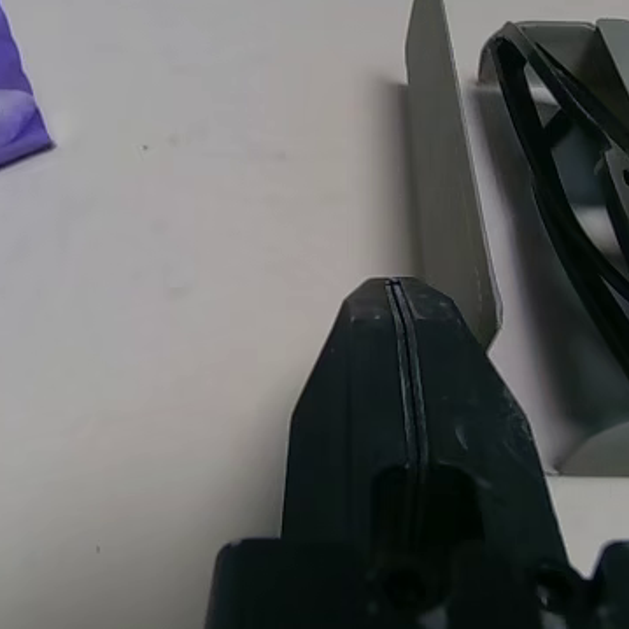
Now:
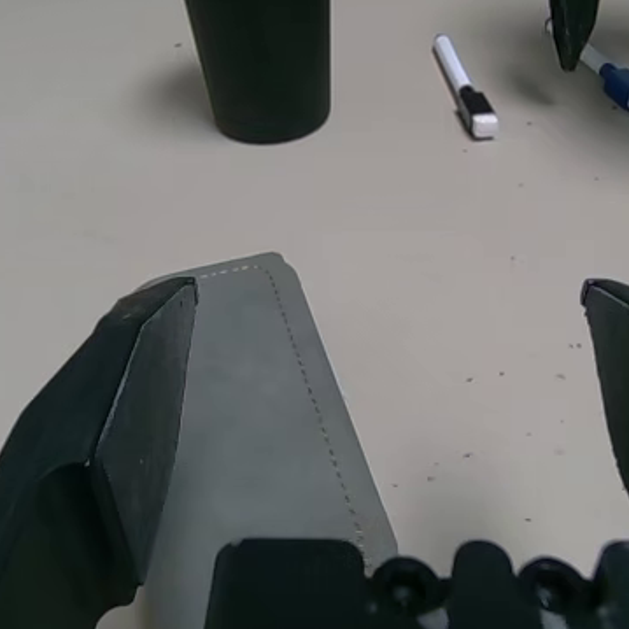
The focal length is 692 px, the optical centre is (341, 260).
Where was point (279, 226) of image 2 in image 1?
hidden
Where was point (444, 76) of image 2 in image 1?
out of view
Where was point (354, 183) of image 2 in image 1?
out of view
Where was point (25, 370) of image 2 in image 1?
[362, 84]
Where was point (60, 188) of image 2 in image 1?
out of view
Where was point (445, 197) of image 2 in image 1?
out of view
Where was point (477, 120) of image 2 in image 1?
out of view
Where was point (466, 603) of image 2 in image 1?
on the gripper
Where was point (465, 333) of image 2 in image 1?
out of view
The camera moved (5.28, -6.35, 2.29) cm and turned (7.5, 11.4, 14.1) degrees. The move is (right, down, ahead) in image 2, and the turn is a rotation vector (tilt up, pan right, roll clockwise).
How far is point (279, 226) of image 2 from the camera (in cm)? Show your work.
Same point in image 1: hidden, so can't triangulate
Depth ≈ 28.8 cm
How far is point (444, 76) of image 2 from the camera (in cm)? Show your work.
Same point in image 1: out of view, so can't triangulate
Depth ≈ 38.4 cm
